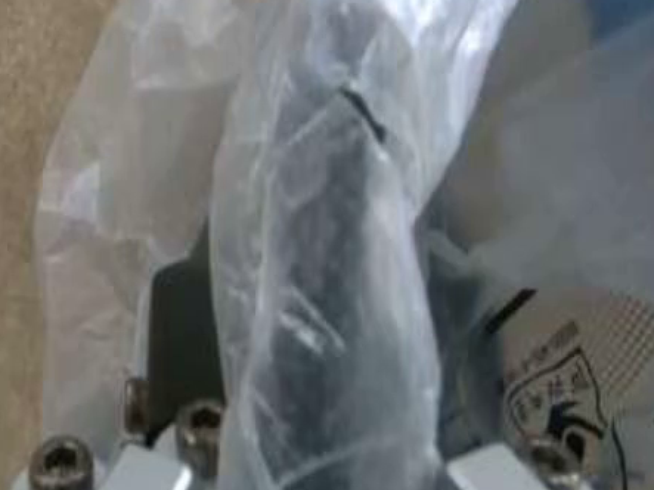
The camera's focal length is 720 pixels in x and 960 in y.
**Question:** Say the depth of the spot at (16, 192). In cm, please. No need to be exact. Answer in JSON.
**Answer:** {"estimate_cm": 43}

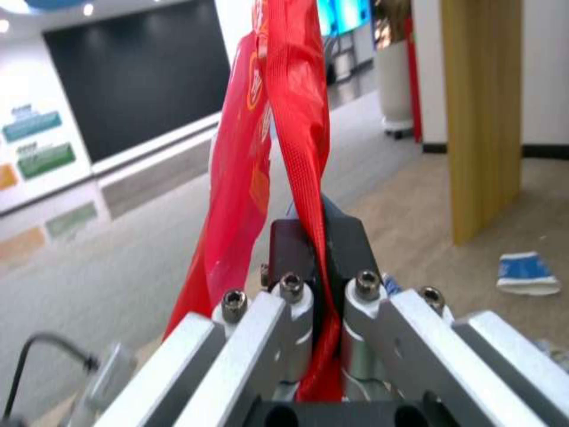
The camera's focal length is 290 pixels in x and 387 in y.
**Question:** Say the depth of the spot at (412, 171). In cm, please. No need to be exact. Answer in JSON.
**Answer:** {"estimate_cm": 148}

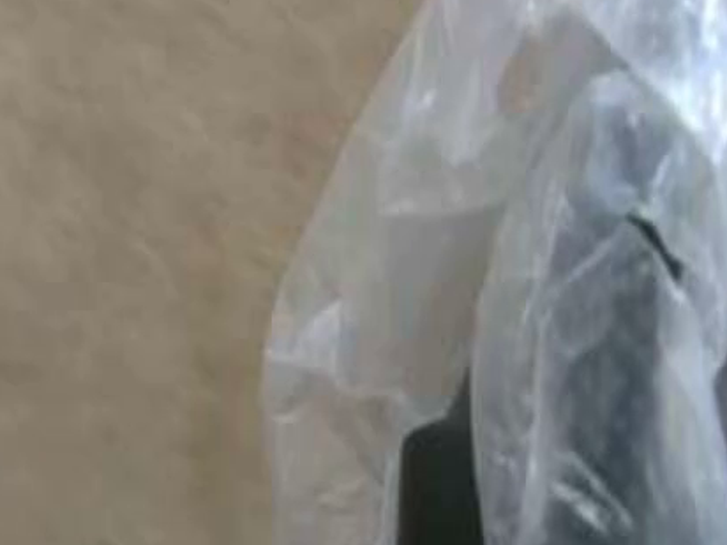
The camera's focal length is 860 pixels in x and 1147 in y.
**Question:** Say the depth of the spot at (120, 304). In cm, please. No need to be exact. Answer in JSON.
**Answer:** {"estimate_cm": 46}

